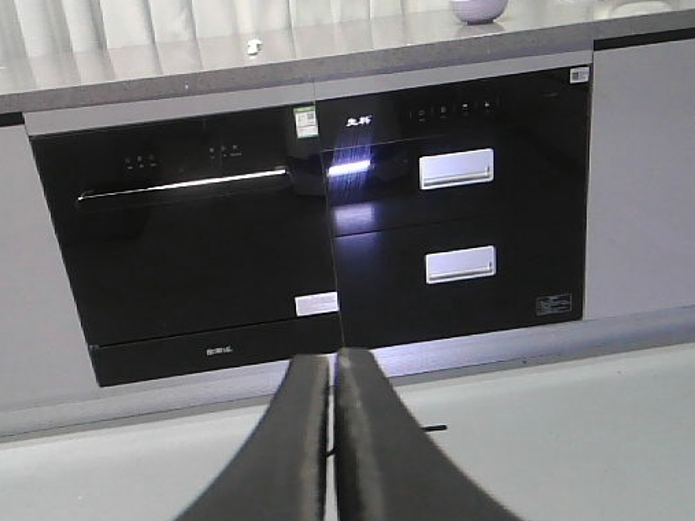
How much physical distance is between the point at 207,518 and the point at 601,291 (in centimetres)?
170.6

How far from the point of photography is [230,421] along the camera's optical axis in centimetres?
162.2

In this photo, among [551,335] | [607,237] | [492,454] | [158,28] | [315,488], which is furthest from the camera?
[158,28]

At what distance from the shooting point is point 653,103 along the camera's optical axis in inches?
57.80

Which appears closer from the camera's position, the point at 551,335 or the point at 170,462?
the point at 170,462

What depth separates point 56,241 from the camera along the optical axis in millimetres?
1433

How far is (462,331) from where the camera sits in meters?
1.67

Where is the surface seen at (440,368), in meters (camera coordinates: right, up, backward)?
(0.230, -0.266, -1.713)

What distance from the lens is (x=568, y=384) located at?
1.64m

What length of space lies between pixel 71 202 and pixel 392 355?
2.683 feet

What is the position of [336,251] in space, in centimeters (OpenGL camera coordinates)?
(-2.5, 2.0, -153.5)

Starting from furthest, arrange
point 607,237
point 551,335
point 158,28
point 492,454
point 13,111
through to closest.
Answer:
1. point 158,28
2. point 551,335
3. point 607,237
4. point 492,454
5. point 13,111

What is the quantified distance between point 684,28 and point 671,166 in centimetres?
30.2

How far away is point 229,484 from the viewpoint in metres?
0.08

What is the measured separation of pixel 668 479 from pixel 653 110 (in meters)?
0.75

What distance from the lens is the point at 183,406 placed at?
5.460ft

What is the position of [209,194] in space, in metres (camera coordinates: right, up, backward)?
(-0.294, 0.141, -1.427)

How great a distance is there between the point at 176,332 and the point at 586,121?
1.02 metres

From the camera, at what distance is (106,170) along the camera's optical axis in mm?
1387

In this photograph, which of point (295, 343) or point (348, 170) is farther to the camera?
point (295, 343)

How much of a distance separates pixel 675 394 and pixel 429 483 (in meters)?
1.68

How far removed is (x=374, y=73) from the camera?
1.37 meters

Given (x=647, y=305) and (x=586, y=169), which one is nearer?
(x=586, y=169)
